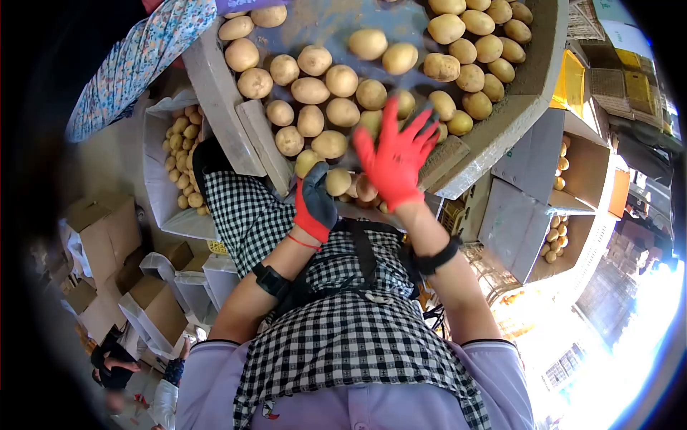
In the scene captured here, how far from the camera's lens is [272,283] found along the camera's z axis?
0.311m

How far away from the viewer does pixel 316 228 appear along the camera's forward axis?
34.7 centimetres

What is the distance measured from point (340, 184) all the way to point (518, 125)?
0.337 m

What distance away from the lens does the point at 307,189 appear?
345 mm

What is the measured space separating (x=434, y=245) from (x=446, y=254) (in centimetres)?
2.5

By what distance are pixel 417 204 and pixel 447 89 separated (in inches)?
8.82

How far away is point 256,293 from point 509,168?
2.320ft

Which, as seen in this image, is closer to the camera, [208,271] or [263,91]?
[263,91]

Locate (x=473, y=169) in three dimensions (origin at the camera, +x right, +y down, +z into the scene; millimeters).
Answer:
(191, -60, 313)

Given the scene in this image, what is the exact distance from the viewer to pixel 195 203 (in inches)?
25.82

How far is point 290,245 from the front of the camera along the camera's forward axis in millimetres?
332

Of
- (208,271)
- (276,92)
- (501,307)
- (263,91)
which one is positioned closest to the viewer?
(263,91)

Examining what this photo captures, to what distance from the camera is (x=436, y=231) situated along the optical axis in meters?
0.314

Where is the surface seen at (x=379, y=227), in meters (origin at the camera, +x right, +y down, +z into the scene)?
(0.062, 0.051, 0.542)

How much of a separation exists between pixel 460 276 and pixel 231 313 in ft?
1.149

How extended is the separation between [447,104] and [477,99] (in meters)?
0.062

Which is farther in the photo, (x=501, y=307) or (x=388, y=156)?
(x=501, y=307)

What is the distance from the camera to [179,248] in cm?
124.9

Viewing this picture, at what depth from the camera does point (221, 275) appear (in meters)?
1.044

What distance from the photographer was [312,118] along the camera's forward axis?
319 mm

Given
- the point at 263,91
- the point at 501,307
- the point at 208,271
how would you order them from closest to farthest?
the point at 263,91, the point at 501,307, the point at 208,271

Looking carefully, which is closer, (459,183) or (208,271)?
(459,183)

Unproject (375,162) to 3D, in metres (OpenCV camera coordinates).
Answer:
(0.031, -0.064, 0.317)
